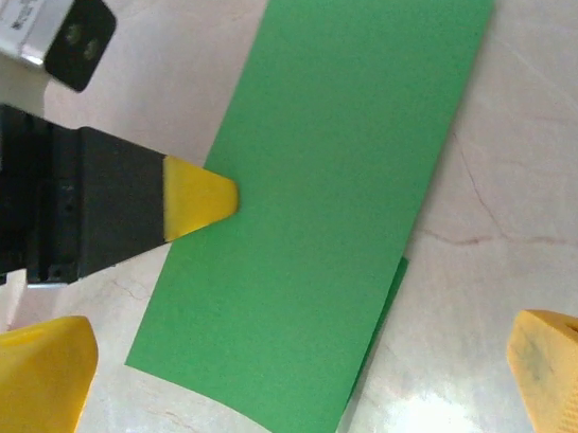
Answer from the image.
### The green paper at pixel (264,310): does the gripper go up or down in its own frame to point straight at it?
down

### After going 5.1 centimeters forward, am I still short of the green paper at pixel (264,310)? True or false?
true

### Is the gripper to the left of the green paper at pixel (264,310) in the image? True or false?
false

